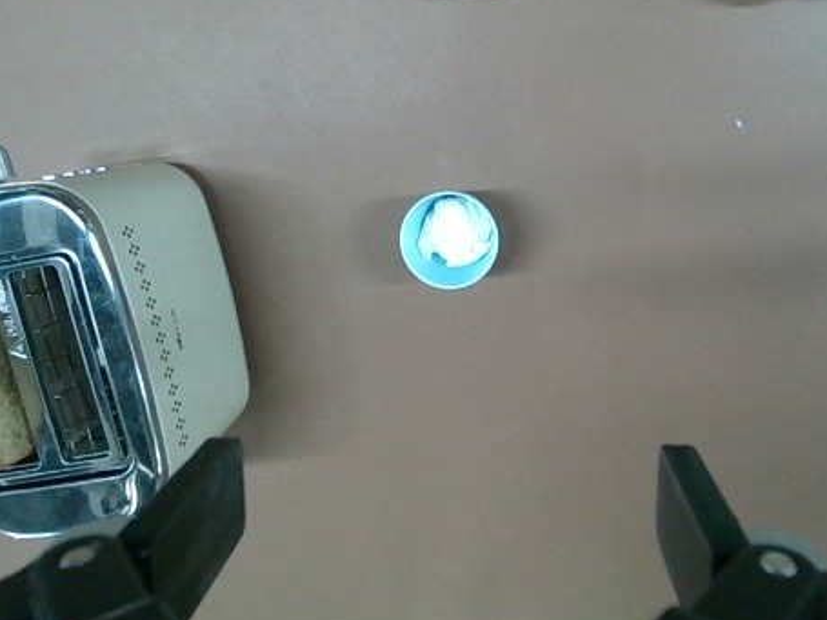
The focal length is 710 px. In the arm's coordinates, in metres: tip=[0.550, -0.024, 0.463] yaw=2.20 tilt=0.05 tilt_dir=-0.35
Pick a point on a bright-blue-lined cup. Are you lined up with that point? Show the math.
Bright-blue-lined cup: pixel (444, 277)
Where the gripper would land: (508, 225)
Gap right in the picture ≈ -0.050 m
Gap up in the picture ≈ -0.033 m
Picture right, in the arm's axes = (cos(yaw), sin(yaw)) = (cos(2.20), sin(2.20)) = (-0.589, 0.808)
Picture up, in the arm's axes = (-sin(yaw), cos(yaw)) = (-0.808, -0.589)
Move = gap right × picture right + gap up × picture up = -0.050 × (-0.589, 0.808) + (-0.033) × (-0.808, -0.589) = (0.056, -0.021) m
Target = tip + move = (0.550, -0.024) + (0.056, -0.021) = (0.606, -0.045) m
Length of the move = √(0.056² + (-0.021)²) = 0.060 m
Lined up (within 0.02 m)? 0.060 ≥ 0.02, so no
